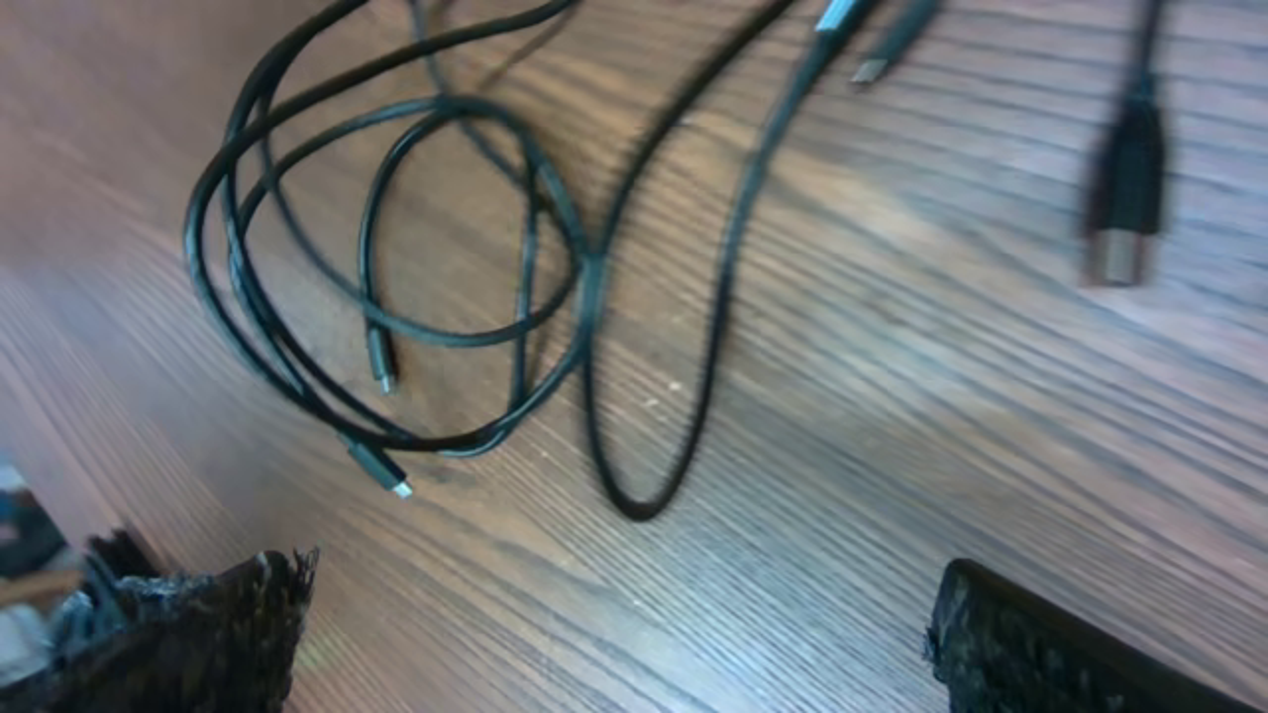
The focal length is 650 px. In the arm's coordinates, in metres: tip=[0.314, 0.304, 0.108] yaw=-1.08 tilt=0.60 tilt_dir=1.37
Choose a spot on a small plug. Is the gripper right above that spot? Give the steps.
Small plug: pixel (1124, 216)
Where the gripper would land: (804, 447)
Offset right in the image: about 0.076 m
Offset up in the image: about 0.065 m
Image right, in the arm's axes = (cos(yaw), sin(yaw)) = (cos(-1.08), sin(-1.08)) = (0.471, -0.882)
Image up, in the arm's axes = (-sin(yaw), cos(yaw)) = (0.882, 0.471)
Move = offset right * image right + offset up * image up = 0.076 * (0.471, -0.882) + 0.065 * (0.882, 0.471) = (0.093, -0.036) m
Goal = tip + move = (0.314, 0.304) + (0.093, -0.036) = (0.407, 0.268) m
Length of the move = sqrt(0.093^2 + (-0.036)^2) = 0.100 m
Lined up (within 0.02 m)? 0.100 >= 0.02, so no
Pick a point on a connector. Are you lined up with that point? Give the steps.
Connector: pixel (371, 458)
Where the gripper would land: (804, 447)
Offset right in the image: about -0.165 m
Offset up in the image: about -0.018 m
Image right, in the arm's axes = (cos(yaw), sin(yaw)) = (cos(-1.08), sin(-1.08)) = (0.471, -0.882)
Image up, in the arm's axes = (-sin(yaw), cos(yaw)) = (0.882, 0.471)
Move = offset right * image right + offset up * image up = -0.165 * (0.471, -0.882) + (-0.018) * (0.882, 0.471) = (-0.094, 0.137) m
Goal = tip + move = (0.314, 0.304) + (-0.094, 0.137) = (0.220, 0.441) m
Length of the move = sqrt((-0.094)^2 + 0.137^2) = 0.166 m
Lined up (within 0.02 m)? 0.166 >= 0.02, so no
